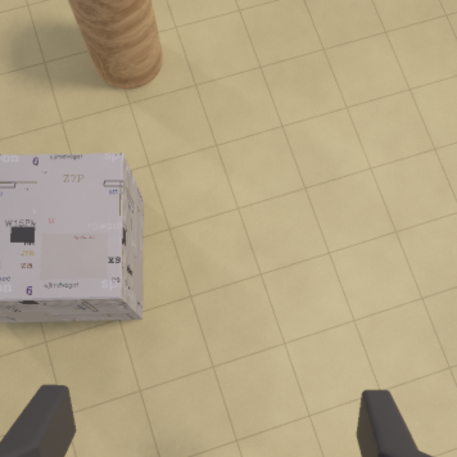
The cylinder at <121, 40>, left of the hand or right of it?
left
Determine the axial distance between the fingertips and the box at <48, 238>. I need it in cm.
8.7 cm
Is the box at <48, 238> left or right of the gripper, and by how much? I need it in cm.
left: 7.4 cm
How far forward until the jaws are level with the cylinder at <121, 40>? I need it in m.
0.162 m
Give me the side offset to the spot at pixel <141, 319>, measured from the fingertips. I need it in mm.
left: 45 mm
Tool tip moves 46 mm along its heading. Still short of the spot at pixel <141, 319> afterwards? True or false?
true
